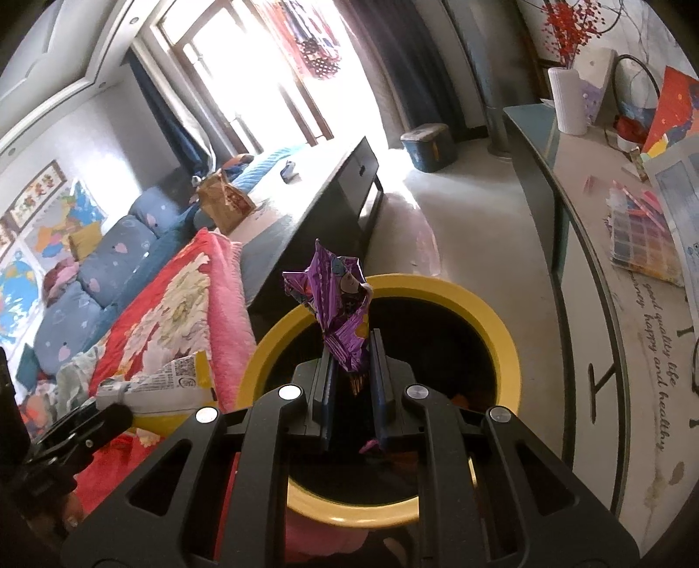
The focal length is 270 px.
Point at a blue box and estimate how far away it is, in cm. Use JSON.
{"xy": [430, 146], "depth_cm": 141.9}
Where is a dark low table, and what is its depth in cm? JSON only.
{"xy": [315, 205], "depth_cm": 85.5}
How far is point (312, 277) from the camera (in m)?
0.114
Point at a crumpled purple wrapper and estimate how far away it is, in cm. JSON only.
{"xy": [337, 301], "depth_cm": 10.9}
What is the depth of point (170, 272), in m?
0.574
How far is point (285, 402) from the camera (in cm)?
7.2
